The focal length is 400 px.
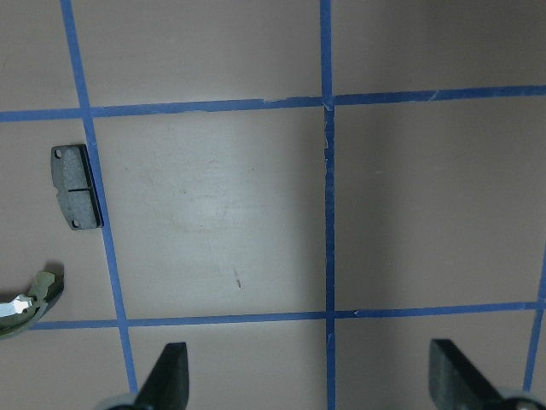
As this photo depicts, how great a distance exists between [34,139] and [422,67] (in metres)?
0.392

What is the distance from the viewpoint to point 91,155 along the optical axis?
40.4 centimetres

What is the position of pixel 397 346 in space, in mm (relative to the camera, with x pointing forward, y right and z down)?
(467, 144, 165)

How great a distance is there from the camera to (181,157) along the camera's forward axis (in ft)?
1.329

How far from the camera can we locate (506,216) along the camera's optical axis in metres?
0.422

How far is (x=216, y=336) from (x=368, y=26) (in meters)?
0.370

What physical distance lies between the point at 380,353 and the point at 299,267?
0.485 ft

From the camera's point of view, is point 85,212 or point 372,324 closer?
point 85,212

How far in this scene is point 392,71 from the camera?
1.250ft

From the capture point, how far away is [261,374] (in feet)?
1.572

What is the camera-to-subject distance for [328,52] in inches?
14.82

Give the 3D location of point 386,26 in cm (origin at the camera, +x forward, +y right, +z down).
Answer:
(37.0, 10.4, -16.9)

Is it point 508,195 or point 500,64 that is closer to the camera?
point 500,64

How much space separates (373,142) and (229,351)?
0.955 ft

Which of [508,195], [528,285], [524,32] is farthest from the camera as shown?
[528,285]

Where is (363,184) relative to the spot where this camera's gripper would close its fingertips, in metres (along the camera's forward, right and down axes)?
(0.252, 0.080, -0.081)

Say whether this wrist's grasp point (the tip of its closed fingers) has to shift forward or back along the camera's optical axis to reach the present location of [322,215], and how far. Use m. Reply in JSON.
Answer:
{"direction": "forward", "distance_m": 0.262}

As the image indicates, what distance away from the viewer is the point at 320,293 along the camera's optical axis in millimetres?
448

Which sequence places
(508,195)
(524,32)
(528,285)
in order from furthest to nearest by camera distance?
1. (528,285)
2. (508,195)
3. (524,32)

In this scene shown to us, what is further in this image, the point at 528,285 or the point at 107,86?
the point at 528,285

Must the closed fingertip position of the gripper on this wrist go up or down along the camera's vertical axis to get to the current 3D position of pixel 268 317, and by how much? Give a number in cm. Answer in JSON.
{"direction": "down", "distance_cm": 7.0}

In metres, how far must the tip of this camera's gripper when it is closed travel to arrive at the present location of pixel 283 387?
0.363

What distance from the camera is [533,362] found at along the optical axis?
473 mm

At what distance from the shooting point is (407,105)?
0.390 metres

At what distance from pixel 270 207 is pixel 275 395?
0.792ft

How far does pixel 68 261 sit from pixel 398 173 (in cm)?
37.0

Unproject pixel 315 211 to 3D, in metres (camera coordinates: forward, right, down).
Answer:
(0.421, 0.042, 0.005)
